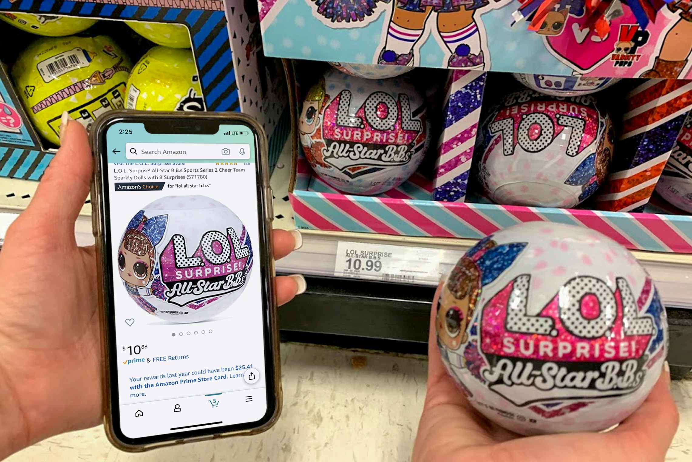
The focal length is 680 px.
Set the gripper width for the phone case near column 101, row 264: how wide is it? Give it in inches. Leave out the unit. 3.7
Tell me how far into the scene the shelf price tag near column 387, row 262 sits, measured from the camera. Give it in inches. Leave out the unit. 17.0
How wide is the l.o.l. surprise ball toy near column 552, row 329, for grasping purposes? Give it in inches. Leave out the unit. 4.1
